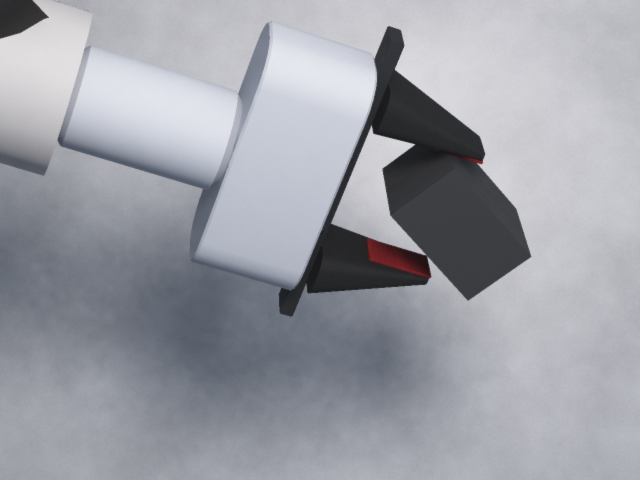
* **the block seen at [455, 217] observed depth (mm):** 664
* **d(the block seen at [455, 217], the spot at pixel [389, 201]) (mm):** 28
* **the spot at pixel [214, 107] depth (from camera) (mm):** 647
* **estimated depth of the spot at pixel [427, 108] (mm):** 659
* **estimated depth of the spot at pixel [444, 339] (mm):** 938
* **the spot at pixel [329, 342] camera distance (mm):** 937
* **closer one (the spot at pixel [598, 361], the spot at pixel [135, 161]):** spot at pixel [135, 161]
